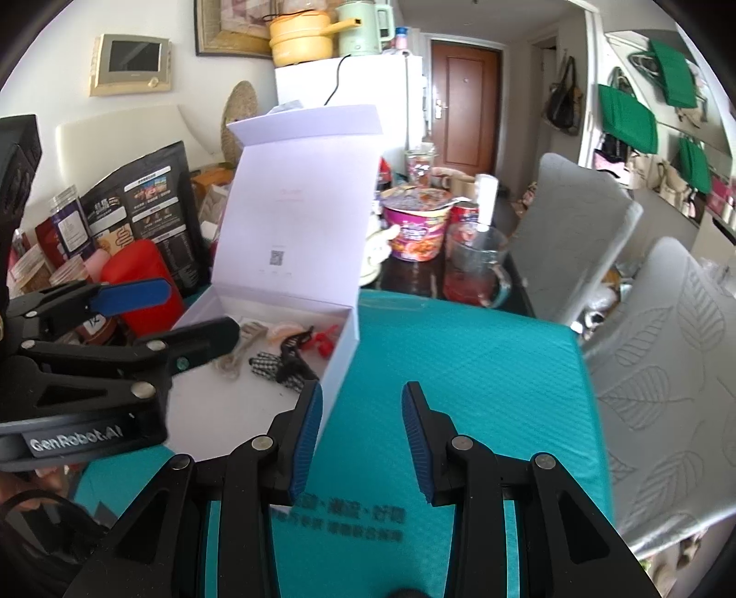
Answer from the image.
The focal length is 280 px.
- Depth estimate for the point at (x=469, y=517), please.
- roughly 4.9 cm
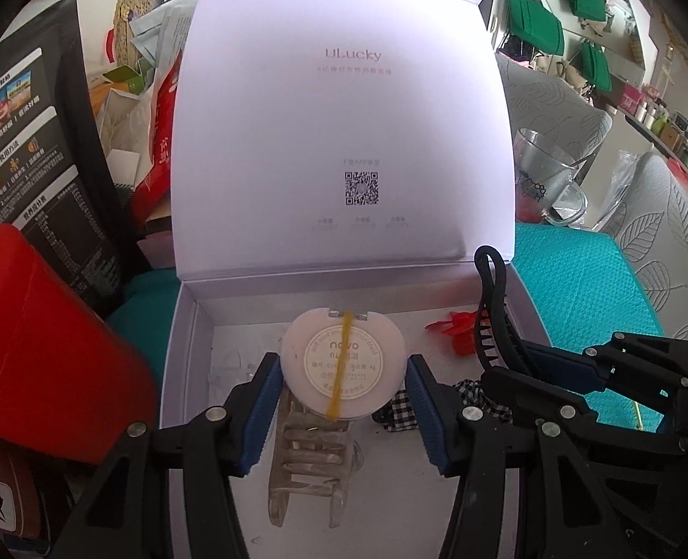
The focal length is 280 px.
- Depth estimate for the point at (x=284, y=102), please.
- roughly 13.2 cm
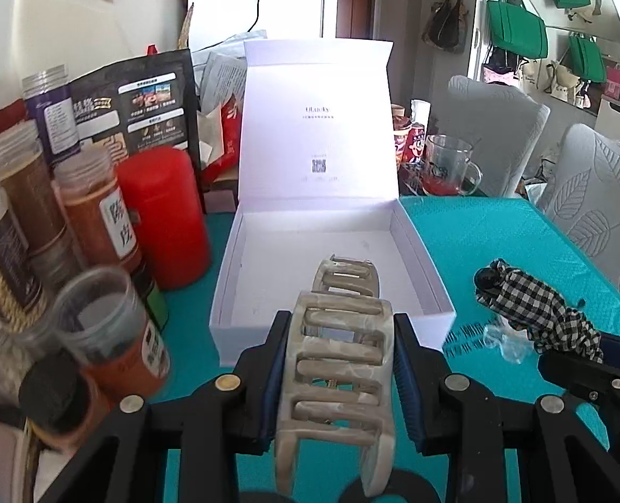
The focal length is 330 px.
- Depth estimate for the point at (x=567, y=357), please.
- roughly 11.1 cm
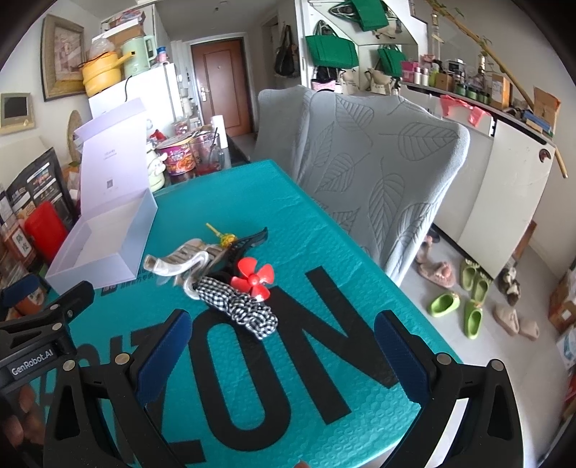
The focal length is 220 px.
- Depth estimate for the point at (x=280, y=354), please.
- roughly 20.1 cm
